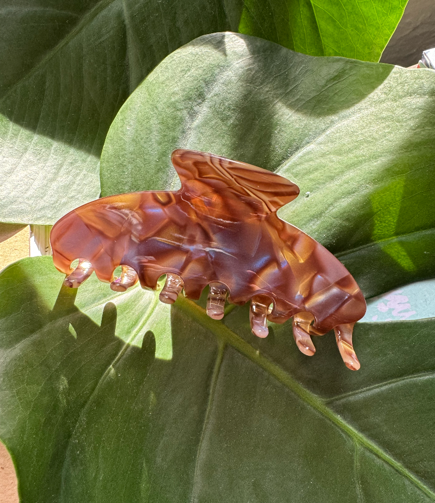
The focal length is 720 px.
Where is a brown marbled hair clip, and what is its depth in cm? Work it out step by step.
Location: (216, 249)
Endpoints: (70, 212), (360, 292)
Size in the image = √((360 - 70)² + (292 - 212)²) = 301 px
True size ≈ 9.6 cm
Distance = focal length × true size / size in the image = 720 × 9.6 / 301 = 23.0 cm
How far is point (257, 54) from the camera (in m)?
0.280
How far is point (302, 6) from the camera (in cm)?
30.5
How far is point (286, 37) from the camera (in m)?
0.318
